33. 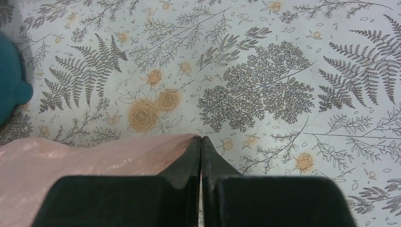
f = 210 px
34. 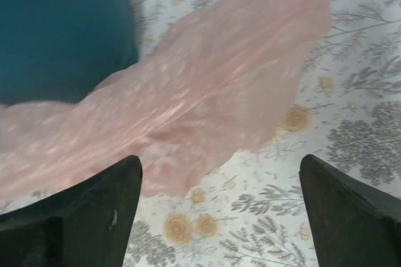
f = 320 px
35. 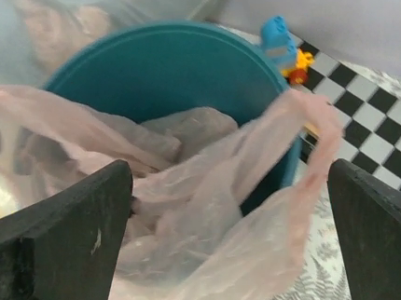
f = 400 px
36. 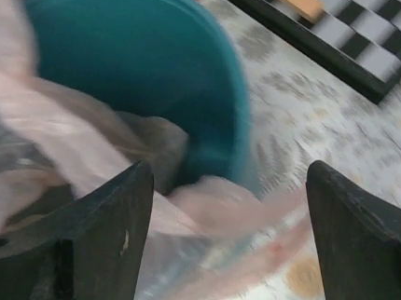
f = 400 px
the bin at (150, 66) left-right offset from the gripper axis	left 7 cm
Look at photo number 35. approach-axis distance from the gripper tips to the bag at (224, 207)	4 cm
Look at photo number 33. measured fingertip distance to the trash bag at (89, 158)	20 cm
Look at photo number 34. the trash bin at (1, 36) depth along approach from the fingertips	12 cm
